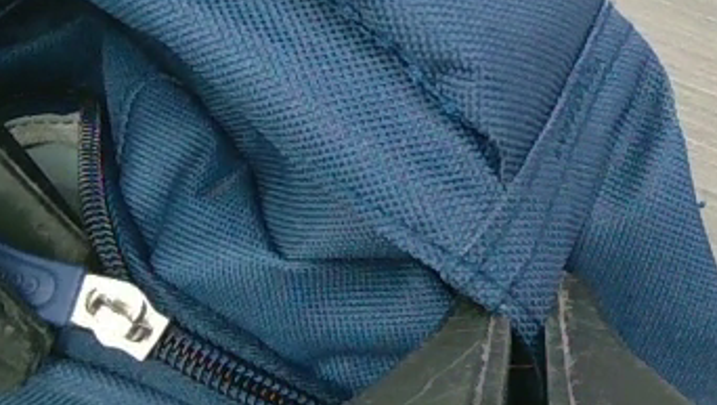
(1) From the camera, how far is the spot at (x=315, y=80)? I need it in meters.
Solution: 0.128 m.
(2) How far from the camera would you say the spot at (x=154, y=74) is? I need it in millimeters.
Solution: Maybe 160 mm.
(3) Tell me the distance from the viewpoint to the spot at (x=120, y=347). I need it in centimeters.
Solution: It's roughly 15.9 cm from the lens.
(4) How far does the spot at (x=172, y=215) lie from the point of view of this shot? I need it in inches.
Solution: Somewhere near 6.3 in.
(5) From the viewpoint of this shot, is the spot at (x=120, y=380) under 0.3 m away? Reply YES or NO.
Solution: YES
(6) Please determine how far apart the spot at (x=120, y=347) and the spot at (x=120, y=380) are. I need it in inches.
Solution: The distance is about 0.3 in.
